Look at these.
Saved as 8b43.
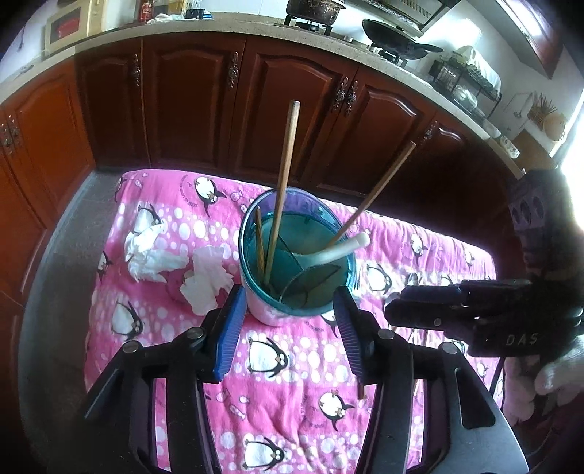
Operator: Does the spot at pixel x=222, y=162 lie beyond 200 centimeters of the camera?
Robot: no
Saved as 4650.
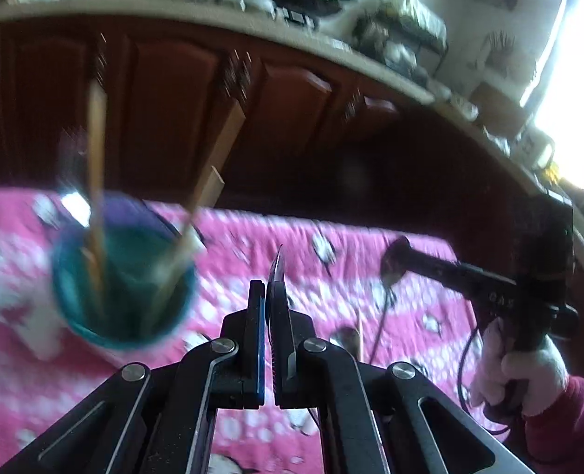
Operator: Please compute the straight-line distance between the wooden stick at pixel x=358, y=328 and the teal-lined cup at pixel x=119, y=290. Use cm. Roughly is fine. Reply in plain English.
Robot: The distance is about 32 centimeters.
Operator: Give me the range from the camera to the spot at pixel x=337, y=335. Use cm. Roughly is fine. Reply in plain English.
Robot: About 37 centimeters.
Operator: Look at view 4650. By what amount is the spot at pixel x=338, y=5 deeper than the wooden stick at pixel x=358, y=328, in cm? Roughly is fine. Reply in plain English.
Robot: Approximately 35 centimeters.
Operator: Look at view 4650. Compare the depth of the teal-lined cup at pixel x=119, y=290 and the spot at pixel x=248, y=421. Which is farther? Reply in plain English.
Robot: The spot at pixel x=248, y=421.
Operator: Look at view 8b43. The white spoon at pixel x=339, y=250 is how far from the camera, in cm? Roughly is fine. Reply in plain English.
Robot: Around 22 centimeters.
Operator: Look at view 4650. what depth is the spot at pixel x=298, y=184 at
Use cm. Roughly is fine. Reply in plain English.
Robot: 117 centimeters, roughly.
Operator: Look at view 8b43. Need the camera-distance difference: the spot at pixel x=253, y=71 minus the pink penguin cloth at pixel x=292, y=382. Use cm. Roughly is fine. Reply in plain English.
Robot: 38 centimeters more distance.
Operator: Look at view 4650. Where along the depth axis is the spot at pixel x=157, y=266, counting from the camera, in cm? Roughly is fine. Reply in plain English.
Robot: I'd estimate 23 centimeters.
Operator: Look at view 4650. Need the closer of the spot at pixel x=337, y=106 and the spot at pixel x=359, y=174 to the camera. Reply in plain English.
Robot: The spot at pixel x=337, y=106 sits closer.
